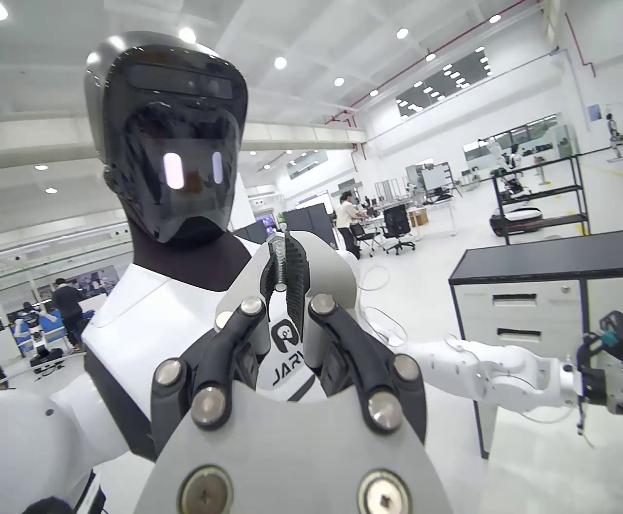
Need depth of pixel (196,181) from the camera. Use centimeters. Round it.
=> 27
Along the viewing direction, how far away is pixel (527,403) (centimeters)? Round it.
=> 34
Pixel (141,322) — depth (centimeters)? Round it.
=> 24
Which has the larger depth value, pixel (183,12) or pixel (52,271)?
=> pixel (52,271)
